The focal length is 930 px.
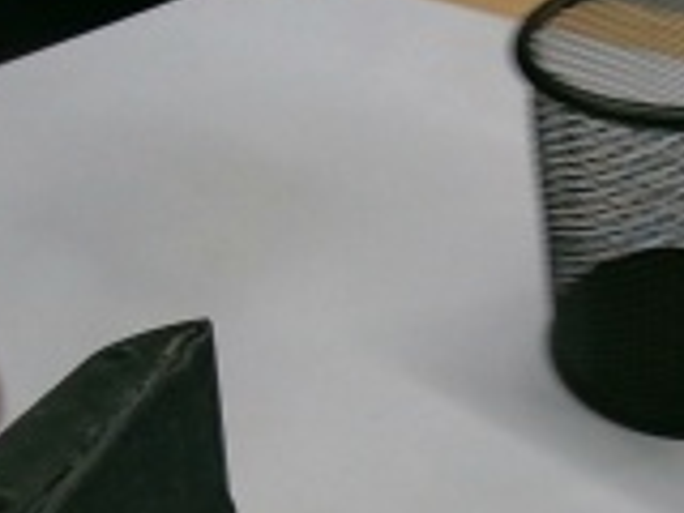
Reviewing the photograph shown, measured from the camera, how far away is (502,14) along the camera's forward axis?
1.829ft

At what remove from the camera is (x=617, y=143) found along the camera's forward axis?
0.646 feet

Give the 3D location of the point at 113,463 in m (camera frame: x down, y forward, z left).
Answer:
(0.016, 0.076, 0.018)

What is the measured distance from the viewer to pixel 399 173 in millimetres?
382

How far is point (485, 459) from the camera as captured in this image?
0.24m

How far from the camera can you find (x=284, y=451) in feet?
0.86

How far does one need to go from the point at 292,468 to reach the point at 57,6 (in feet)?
3.27

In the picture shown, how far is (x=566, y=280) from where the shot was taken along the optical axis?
0.24 metres

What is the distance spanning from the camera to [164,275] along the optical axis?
13.66 inches

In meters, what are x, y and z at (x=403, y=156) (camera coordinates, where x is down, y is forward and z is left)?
(-0.042, 0.393, -0.027)

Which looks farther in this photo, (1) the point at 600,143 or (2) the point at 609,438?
(2) the point at 609,438

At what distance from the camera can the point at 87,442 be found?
0.07 metres

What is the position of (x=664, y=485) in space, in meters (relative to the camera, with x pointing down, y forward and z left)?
(0.059, 0.225, -0.082)

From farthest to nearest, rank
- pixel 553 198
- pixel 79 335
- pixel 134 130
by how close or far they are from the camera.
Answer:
pixel 134 130 > pixel 79 335 > pixel 553 198

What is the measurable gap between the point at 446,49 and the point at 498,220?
0.553ft

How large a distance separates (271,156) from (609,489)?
0.23 m

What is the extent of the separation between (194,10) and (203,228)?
253mm

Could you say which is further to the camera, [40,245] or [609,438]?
[40,245]

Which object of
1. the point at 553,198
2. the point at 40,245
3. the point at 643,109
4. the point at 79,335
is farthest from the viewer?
the point at 40,245

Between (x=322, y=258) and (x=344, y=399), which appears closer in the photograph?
(x=344, y=399)

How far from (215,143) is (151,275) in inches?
3.95

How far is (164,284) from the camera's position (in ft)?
1.13
